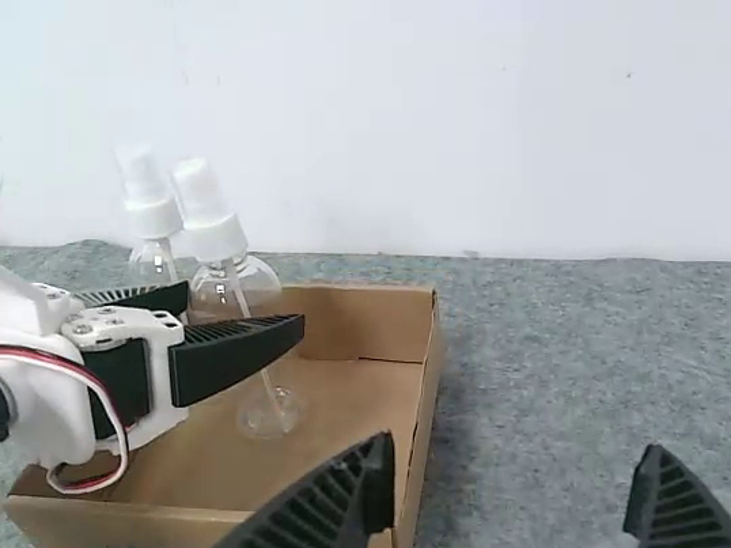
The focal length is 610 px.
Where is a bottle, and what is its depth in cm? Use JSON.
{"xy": [150, 200], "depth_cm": 32.2}
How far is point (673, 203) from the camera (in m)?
0.557
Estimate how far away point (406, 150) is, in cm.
54.7
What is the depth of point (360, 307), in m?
0.419
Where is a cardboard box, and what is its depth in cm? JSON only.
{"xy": [367, 363], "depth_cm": 45.0}
